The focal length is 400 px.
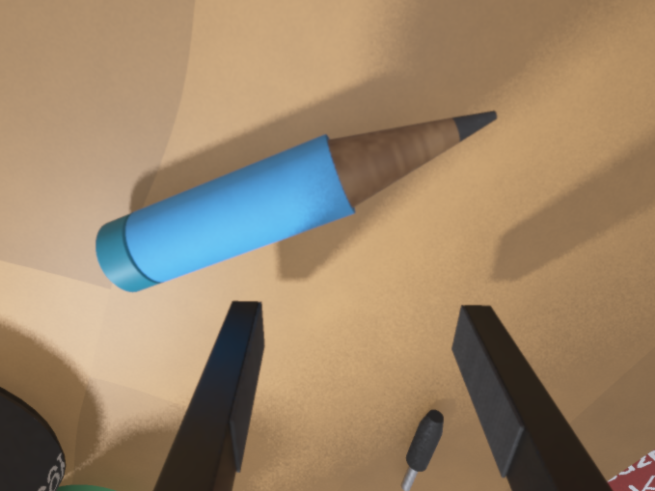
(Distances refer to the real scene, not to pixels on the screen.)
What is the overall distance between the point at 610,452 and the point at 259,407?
13.9 centimetres

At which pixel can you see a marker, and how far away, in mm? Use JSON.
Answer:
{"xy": [269, 201], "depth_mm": 83}

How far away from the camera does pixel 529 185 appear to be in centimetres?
10.2

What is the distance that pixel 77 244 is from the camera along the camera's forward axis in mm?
108

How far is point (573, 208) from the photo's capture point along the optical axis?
105mm

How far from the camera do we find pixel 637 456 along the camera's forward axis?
161mm

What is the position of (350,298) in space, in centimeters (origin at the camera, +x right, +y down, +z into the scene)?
(0.7, 1.6, 11.9)

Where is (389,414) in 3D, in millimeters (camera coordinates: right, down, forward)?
(22, 62, 146)

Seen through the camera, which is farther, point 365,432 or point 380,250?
point 365,432

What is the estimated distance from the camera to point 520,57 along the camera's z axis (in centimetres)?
8.6

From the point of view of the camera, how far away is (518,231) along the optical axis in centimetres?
10.8

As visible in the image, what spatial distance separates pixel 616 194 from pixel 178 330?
0.129m

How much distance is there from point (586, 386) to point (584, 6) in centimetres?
12.0

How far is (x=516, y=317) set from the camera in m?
0.124

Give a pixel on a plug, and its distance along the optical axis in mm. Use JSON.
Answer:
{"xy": [423, 446], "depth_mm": 143}

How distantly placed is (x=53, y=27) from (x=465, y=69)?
0.289 ft

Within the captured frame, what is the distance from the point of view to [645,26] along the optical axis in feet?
0.275

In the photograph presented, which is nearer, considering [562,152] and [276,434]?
[562,152]

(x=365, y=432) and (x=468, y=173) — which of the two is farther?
(x=365, y=432)
